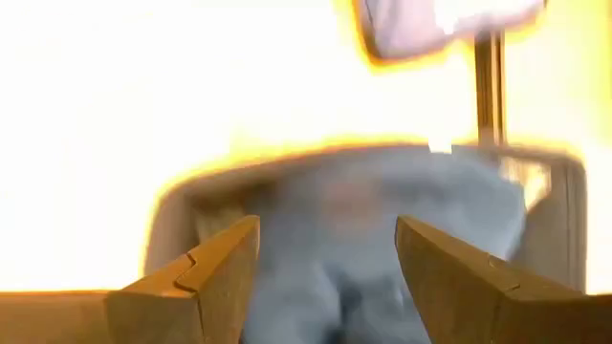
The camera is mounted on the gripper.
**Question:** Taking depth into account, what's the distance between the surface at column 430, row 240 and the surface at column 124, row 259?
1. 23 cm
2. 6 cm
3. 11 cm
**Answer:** 1. 23 cm

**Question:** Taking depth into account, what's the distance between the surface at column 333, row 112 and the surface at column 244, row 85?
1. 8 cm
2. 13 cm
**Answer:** 1. 8 cm

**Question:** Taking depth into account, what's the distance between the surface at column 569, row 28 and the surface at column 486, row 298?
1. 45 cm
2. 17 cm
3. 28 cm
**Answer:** 1. 45 cm

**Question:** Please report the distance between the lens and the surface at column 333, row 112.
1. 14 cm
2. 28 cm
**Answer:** 2. 28 cm

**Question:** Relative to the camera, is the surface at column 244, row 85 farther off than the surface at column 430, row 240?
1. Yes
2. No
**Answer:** 1. Yes

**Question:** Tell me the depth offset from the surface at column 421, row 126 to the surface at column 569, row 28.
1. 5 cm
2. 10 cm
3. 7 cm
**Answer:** 1. 5 cm

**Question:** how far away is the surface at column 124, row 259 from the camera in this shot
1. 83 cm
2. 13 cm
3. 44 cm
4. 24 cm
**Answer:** 4. 24 cm

